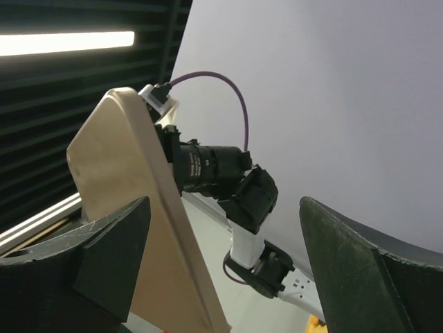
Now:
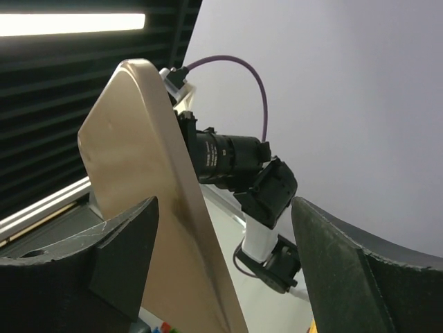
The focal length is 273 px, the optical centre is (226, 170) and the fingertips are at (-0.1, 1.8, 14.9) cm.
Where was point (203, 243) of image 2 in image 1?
[185, 248]
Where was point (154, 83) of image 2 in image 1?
[137, 108]
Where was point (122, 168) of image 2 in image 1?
[111, 182]
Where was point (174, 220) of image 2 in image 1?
[158, 228]
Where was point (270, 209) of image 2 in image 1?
[252, 215]
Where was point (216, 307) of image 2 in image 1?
[200, 309]
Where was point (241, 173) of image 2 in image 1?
[224, 182]
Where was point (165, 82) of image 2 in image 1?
[149, 97]
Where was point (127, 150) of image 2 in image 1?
[115, 167]
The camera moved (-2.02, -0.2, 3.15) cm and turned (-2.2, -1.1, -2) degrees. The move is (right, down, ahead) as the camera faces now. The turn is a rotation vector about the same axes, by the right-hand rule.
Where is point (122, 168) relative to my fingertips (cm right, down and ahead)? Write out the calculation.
In image 1: (111, 182)
Lens distortion: small
Without the rotation = (111, 182) rotated by (2.2, 1.1, 2) degrees = (117, 168)
Parallax in x = 117 - 122 = -5 px, too small to triangulate
Depth by eye ≈ 19.5 cm
Right of the camera = (x - centre x) * depth / focal length = (122 - 226) * 19.5 / 273 = -7.4 cm
Down from the camera = (y - centre y) * depth / focal length = (168 - 170) * 19.5 / 273 = -0.1 cm
Offset = (right, down, depth) - fingertips = (-7.4, -0.1, 19.5) - (-0.1, 1.8, 14.9) = (-7.3, -1.9, 4.6) cm
Would closing now pinch that exact spot? no
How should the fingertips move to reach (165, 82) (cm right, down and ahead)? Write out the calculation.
In image 1: (149, 97)
Lens distortion: small
Without the rotation = (149, 97) rotated by (2.2, 1.1, 2) degrees = (157, 83)
Parallax in x = 157 - 165 = -8 px, too small to triangulate
Depth by eye ≈ 33.0 cm
Right of the camera ≈ -7.4 cm
Down from the camera ≈ -10.8 cm
Offset = (right, down, depth) - fingertips = (-7.4, -10.8, 33.0) - (-0.1, 1.8, 14.9) = (-7.3, -12.6, 18.1) cm
Would closing now pinch that exact spot? no
